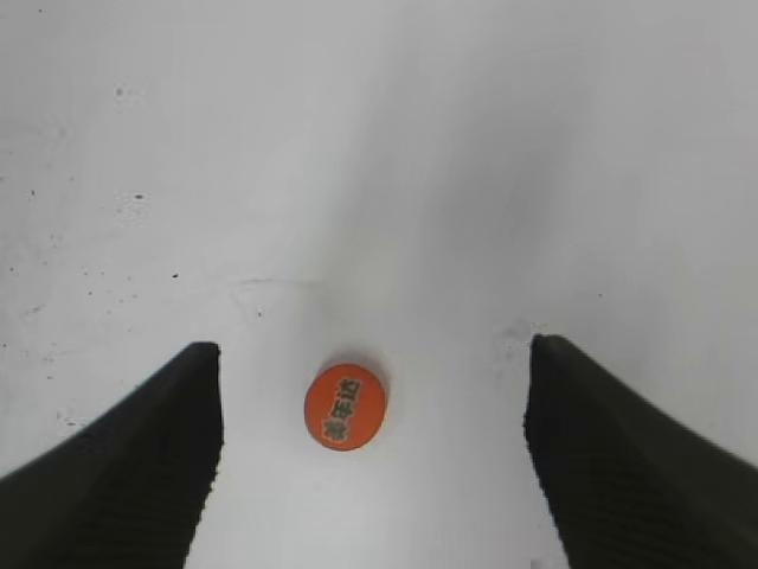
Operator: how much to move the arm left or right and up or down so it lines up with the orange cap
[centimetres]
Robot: Left by 0.9 cm; down by 5.5 cm
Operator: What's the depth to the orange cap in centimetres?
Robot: 20.3 cm
